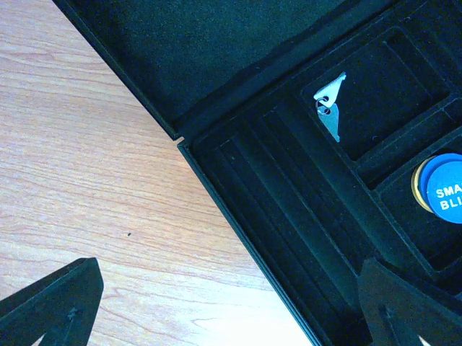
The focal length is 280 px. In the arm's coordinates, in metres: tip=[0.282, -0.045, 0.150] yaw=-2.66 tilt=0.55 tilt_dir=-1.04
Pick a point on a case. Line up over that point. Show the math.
Case: at (228, 73)
Going straight down, the gripper lands at: (234, 236)
Error right in the picture: about -0.004 m
Error up in the picture: about 0.116 m
Picture right, in the arm's axes = (cos(yaw), sin(yaw)) = (cos(-2.66), sin(-2.66)) = (-0.886, -0.463)
Picture up, in the arm's axes = (-sin(yaw), cos(yaw)) = (0.463, -0.886)
Move = error right * picture right + error up * picture up = -0.004 * (-0.886, -0.463) + 0.116 * (0.463, -0.886) = (0.057, -0.101) m
Target = tip + move = (0.282, -0.045) + (0.057, -0.101) = (0.339, -0.146) m
Distance to move = sqrt(0.057^2 + (-0.101)^2) = 0.116 m
Lined up before moving (within 0.02 m)? 0.116 >= 0.02, so no
